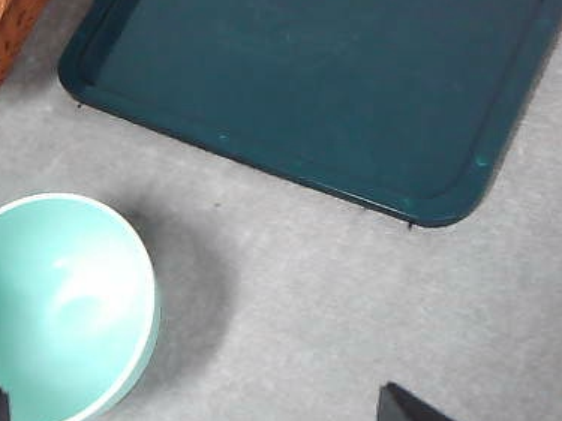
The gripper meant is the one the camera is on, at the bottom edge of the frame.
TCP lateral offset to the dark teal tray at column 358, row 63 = right 92 millimetres
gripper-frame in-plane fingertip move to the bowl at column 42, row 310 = left 85 millimetres and down 100 millimetres
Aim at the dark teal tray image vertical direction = up
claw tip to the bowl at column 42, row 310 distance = 272 millimetres
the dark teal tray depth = 378 millimetres
